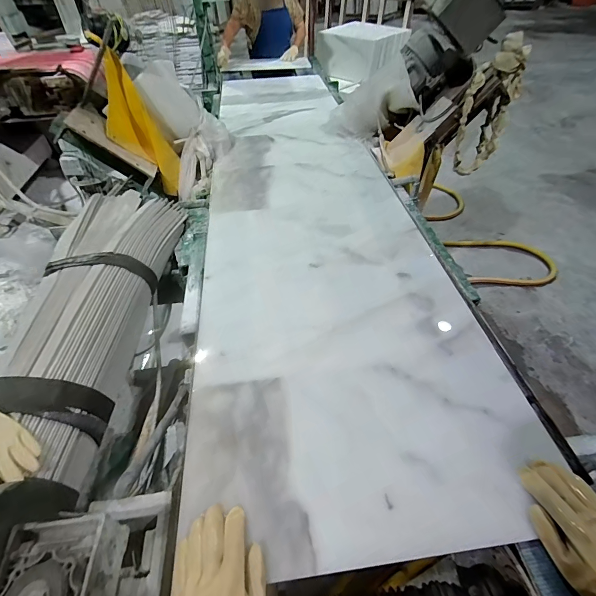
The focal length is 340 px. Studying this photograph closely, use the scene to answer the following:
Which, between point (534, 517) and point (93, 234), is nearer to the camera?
point (534, 517)

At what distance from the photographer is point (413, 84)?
1230 mm

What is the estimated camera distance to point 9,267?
2000 mm

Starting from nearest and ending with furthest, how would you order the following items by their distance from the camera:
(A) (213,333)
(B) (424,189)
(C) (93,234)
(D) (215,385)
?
1. (D) (215,385)
2. (A) (213,333)
3. (C) (93,234)
4. (B) (424,189)

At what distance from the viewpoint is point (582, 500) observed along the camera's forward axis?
48.1cm

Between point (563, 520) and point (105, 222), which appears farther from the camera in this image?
point (105, 222)

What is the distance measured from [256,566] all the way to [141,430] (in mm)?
510

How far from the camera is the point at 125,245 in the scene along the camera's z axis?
0.987 m

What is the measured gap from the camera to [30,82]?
78.94 inches

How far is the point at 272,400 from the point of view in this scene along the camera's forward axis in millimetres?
620

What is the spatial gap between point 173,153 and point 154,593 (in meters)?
1.275

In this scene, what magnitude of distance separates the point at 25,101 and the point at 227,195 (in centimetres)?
192.8

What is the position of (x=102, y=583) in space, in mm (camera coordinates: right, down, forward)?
(-253, 369, 438)

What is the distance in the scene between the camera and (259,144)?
1411 mm

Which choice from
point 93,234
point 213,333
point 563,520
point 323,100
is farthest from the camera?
point 323,100

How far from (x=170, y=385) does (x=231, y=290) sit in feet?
1.142

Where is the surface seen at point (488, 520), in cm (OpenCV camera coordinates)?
(27.3, 31.9, 48.5)

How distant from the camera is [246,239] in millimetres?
974

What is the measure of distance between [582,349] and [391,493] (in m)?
1.557

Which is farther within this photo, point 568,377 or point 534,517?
point 568,377

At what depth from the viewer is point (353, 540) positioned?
0.479 metres

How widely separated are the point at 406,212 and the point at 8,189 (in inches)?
96.81

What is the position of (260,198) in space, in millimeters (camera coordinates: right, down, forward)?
(-125, -330, 1124)
